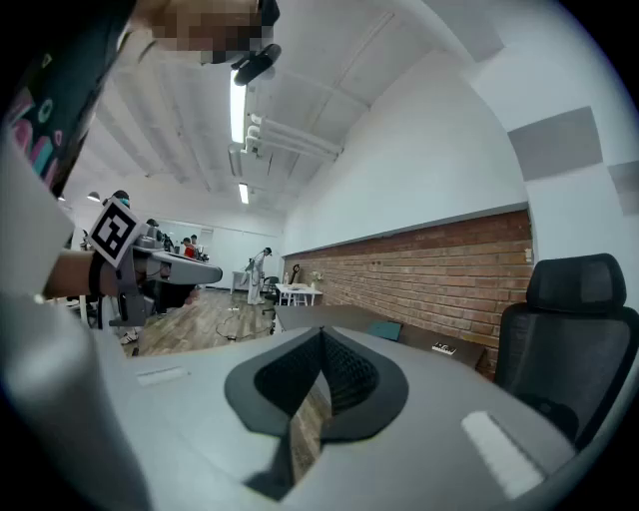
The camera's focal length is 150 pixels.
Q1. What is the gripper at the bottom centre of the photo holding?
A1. Nothing that can be seen

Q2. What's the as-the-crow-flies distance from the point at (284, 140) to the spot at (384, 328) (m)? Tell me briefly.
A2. Looks like 2.35 metres.

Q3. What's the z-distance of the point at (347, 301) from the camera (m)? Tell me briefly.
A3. 1.59 metres.

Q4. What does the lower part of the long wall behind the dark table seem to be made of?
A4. Brick

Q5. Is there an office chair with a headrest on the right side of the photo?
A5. Yes

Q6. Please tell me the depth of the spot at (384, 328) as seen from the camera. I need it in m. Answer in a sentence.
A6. The spot at (384, 328) sits about 0.67 metres away.

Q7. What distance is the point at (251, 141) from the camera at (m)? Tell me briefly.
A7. About 1.87 metres from the camera.

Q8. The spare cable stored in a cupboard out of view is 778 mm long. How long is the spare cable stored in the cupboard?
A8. 778 mm

